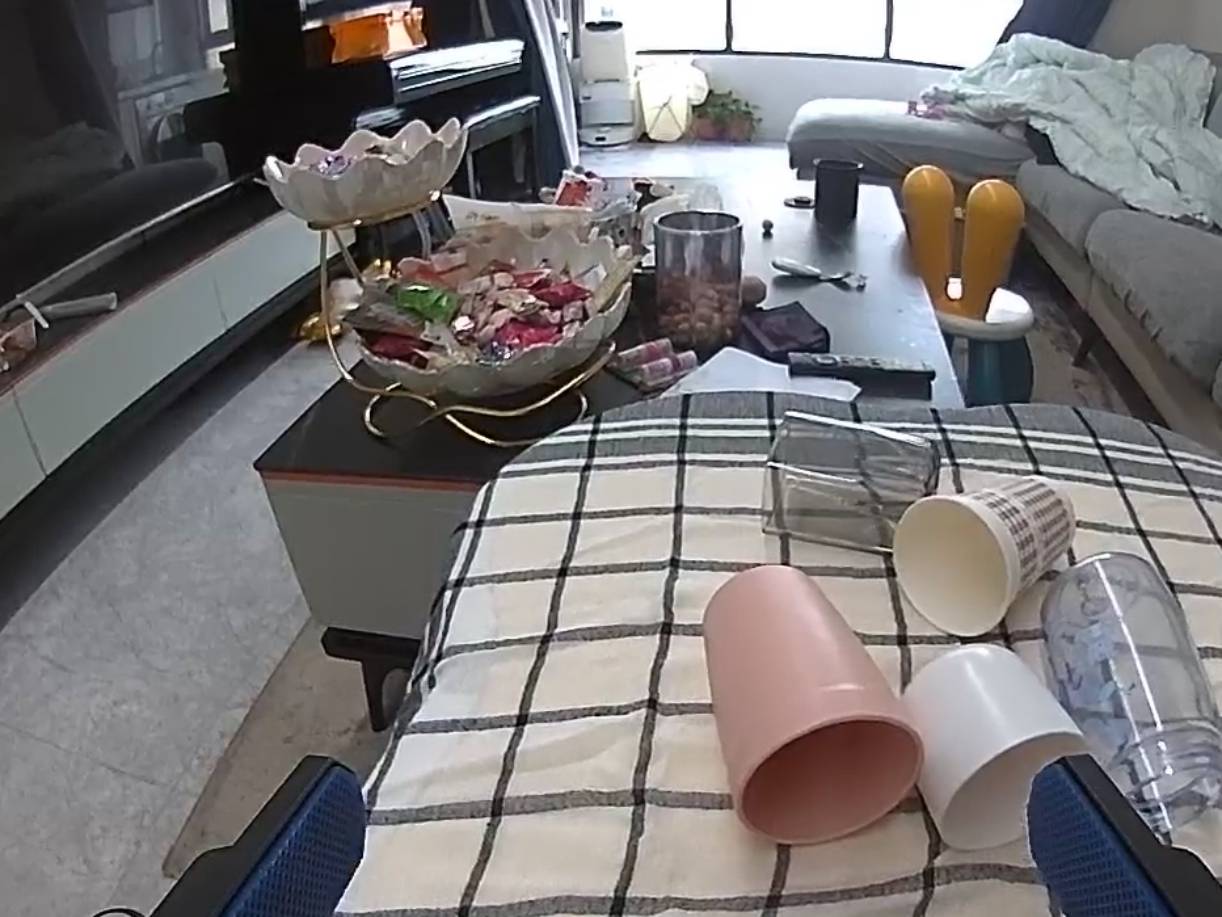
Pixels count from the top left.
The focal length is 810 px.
Pushing it toward the image centre, which direction does the pink cup seen at x=805, y=727 go: right or left?
left

If each object's y is its pixel distance from the top edge of the image, which is nearer zero, the plaid paper cup seen at x=982, y=550 or the pink cup seen at x=805, y=727?
the plaid paper cup

